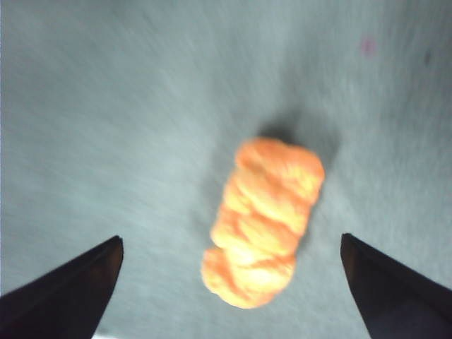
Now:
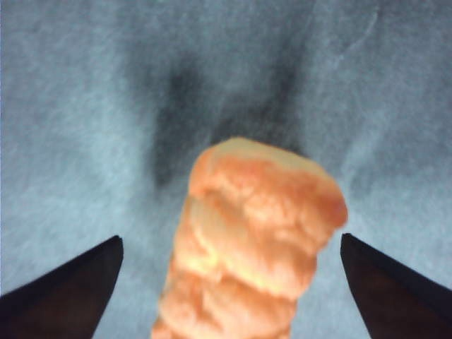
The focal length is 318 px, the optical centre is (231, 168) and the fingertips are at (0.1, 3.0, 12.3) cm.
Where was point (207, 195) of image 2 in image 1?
[246, 163]
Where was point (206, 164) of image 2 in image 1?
[247, 146]
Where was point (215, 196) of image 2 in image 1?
[251, 162]
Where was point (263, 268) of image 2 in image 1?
[274, 198]
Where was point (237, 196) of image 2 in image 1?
[263, 161]
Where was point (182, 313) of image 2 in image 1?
[225, 230]
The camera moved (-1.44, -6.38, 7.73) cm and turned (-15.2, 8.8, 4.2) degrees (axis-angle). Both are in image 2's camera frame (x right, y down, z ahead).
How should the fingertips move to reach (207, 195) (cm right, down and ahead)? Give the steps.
Match in image 1: (246, 163)
Lens distortion: small
Corrected for the turn = (246, 163) rotated by (15.2, -8.8, -4.2) degrees = (193, 77)
Shift in y = 77 - 195 = -118 px
Pixels from centre = 77 - 168 = -91 px
Depth = (focal length * move down - pixels from centre * move ahead) / shift = (318 * (-6.38) - (-91) * 7.73) / (-118) = (-2028.84 - (-703.43)) / (-118) = -1325.41 / (-118) = 11.2 cm
Right of the camera = (x - centre x) * depth / focal length = (207 - 231) * 11.2 / 318 = -0.8 cm
Down from the camera = (y - centre y) * depth / focal length = (195 - 168) * 11.2 / 318 = 1.0 cm
From the fingertips = (right, down, depth) - fingertips = (-0.8, 1.0, 11.2) - (0.1, 3.0, 12.3) = (-0.9, -2.0, -1.1) cm
Is that point where the fingertips would close? no
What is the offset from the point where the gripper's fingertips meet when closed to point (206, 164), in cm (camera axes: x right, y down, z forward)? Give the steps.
Match in image 1: (247, 146)
Lens distortion: small
Corrected for the turn = (247, 146) rotated by (15.2, -8.8, -4.2) degrees = (192, 58)
Shift in y = 58 - 164 = -106 px
Pixels from centre = 58 - 168 = -110 px
Depth = (focal length * move down - pixels from centre * move ahead) / shift = (318 * (-6.38) - (-110) * 7.73) / (-106) = (-2028.84 - (-850.3)) / (-106) = -1178.54 / (-106) = 11.1 cm
Right of the camera = (x - centre x) * depth / focal length = (206 - 231) * 11.1 / 318 = -0.9 cm
Down from the camera = (y - centre y) * depth / focal length = (164 - 168) * 11.1 / 318 = -0.1 cm
From the fingertips = (right, down, depth) - fingertips = (-0.9, -0.1, 11.1) - (0.1, 3.0, 12.3) = (-1.0, -3.1, -1.2) cm
Is that point where the fingertips would close? no
